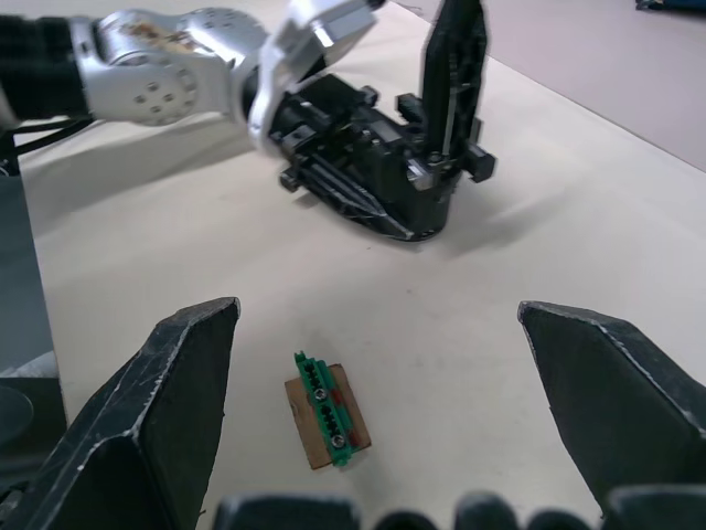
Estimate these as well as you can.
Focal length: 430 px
- How far is the spot at (135,29) from where the picture was taken? Roughly is fine.
- It's about 26 cm away.
- How far is the spot at (665,373) from where the picture was taken? Roughly is fine.
- It's about 6 cm away.
- How far is the spot at (295,400) from where the picture was taken? Roughly is fine.
- It's about 19 cm away.
- How far is the spot at (109,209) from where the picture was taken? Roughly is fine.
- It's about 28 cm away.
